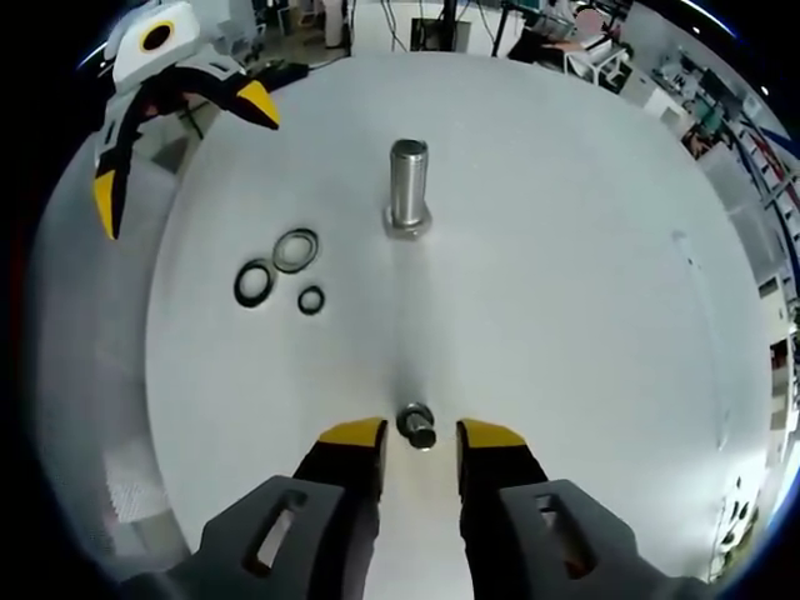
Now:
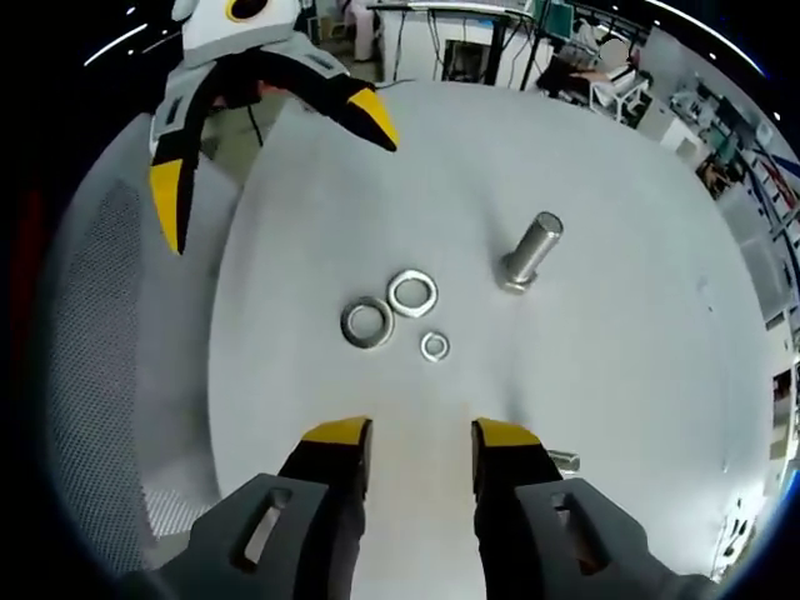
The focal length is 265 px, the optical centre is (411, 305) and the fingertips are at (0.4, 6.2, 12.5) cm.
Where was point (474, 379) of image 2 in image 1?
[351, 333]
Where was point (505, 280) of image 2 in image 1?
[391, 225]
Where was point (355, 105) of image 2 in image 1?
[242, 97]
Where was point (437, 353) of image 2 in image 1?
[313, 307]
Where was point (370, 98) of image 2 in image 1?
[257, 88]
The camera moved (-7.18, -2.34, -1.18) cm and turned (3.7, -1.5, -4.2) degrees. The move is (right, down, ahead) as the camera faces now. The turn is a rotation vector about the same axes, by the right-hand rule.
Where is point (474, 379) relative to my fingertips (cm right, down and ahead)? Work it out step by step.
Match in image 1: (351, 333)
Lens distortion: small
Without the rotation = (351, 333) rotated by (-3.7, 1.5, 4.2) degrees = (355, 346)
Parallax in x = 355 - 474 = -119 px
Pixels from centre = 355 - 411 = -56 px
Depth = (focal length * move right - pixels from centre * move ahead) / parallax = (265 * (-7.18) - (-56) * (-1.18)) / (-119) = (-1902.7 - 66.08) / (-119) = -1968.78 / (-119) = 16.5 cm
Right of the camera ≈ 4.1 cm
Down from the camera ≈ 4.9 cm
From the fingertips = (right, down, depth) - fingertips = (4.1, 4.9, 16.5) - (0.4, 6.2, 12.5) = (3.7, -1.3, 4.0) cm
Between the fingers? no
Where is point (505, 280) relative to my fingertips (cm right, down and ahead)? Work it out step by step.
Match in image 1: (391, 225)
Lens distortion: small
Without the rotation = (391, 225) rotated by (-3.7, 1.5, 4.2) degrees = (403, 242)
Parallax in x = 403 - 505 = -102 px
Pixels from centre = 403 - 411 = -8 px
Depth = (focal length * move right - pixels from centre * move ahead) / parallax = (265 * (-7.18) - (-8) * (-1.18)) / (-102) = (-1902.7 - 9.44) / (-102) = -1912.14 / (-102) = 18.7 cm
Right of the camera ≈ 7.0 cm
Down from the camera ≈ -1.8 cm
From the fingertips = (right, down, depth) - fingertips = (7.0, -1.8, 18.7) - (0.4, 6.2, 12.5) = (6.6, -8.0, 6.2) cm
Between the fingers? no
